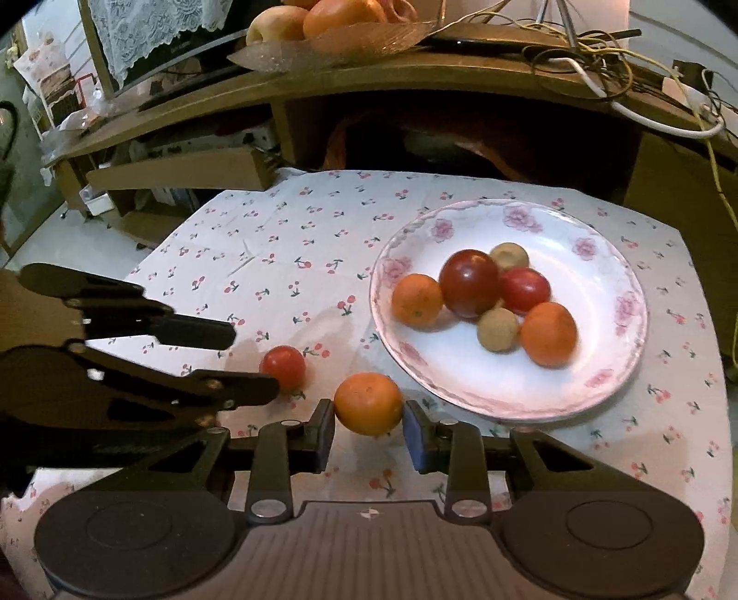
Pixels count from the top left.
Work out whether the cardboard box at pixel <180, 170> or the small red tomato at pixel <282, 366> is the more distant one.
The cardboard box.
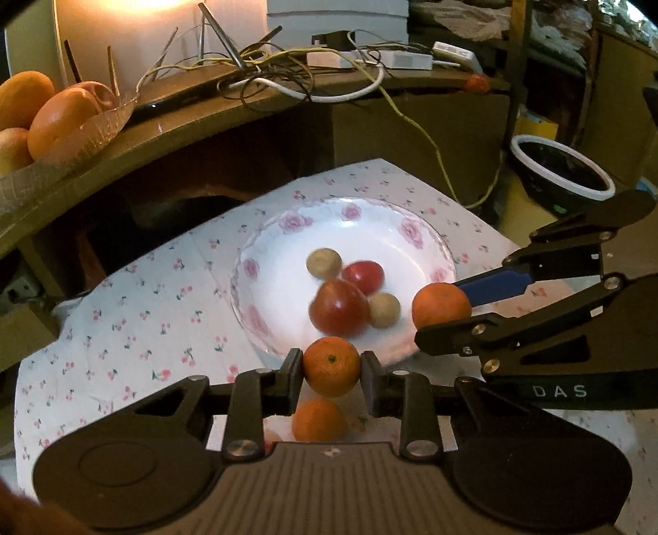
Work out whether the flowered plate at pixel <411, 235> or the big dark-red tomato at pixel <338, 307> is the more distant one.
The flowered plate.
